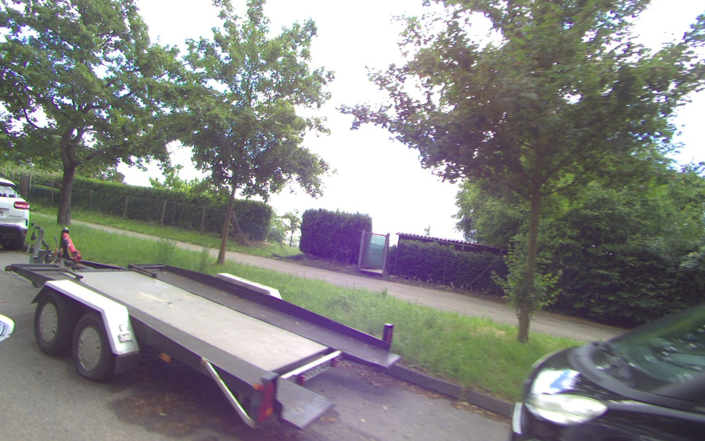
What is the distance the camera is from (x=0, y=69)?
1122 centimetres

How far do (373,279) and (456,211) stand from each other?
22.0ft

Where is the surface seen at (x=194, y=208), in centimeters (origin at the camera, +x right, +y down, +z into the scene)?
(-928, -125, 2110)

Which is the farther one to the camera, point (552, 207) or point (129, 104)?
point (129, 104)

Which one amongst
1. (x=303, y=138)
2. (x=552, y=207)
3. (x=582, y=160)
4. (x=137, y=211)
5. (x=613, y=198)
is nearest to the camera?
(x=582, y=160)

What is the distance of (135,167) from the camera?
602 inches

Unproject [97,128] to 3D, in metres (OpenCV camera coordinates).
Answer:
(-8.89, -3.38, 12.54)

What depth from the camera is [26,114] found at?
12435mm

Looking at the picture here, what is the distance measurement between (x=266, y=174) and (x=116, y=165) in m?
9.13

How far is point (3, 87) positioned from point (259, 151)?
1030 cm

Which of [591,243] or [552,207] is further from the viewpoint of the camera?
[591,243]

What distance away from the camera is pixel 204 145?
897 centimetres

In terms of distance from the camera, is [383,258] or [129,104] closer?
[129,104]

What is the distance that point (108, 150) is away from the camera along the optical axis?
13900 mm

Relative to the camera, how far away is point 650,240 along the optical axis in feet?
35.8

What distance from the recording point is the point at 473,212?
59.9 ft

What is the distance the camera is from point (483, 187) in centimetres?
691

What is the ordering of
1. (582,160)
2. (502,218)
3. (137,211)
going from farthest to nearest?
(137,211) → (502,218) → (582,160)

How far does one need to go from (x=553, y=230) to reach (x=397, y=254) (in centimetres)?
602

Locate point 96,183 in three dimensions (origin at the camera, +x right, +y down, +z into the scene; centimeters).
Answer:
(-1752, -307, 2461)

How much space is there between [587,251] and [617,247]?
1121 millimetres

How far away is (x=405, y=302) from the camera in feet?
29.7

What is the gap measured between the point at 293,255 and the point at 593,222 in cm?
1255
